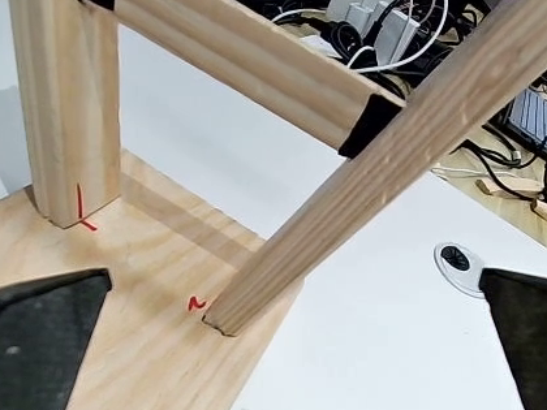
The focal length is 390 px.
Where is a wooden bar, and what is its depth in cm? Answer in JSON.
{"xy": [177, 11], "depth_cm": 12.8}
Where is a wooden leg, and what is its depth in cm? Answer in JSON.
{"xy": [64, 37], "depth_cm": 13.6}
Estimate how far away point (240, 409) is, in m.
0.18
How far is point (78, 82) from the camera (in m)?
0.15
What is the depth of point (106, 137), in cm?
17.4
